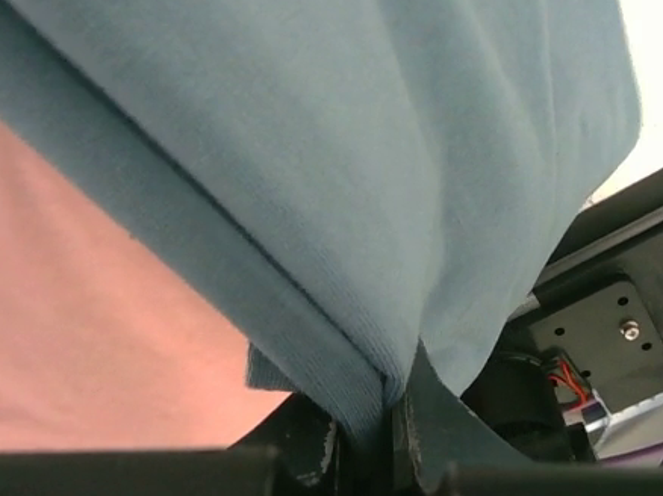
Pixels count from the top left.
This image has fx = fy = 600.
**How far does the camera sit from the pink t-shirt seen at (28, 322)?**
Approximately 277 mm

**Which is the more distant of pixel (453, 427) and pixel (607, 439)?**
Pixel (607, 439)

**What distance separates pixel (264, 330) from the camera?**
Approximately 95 mm

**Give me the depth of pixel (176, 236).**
Approximately 94 mm

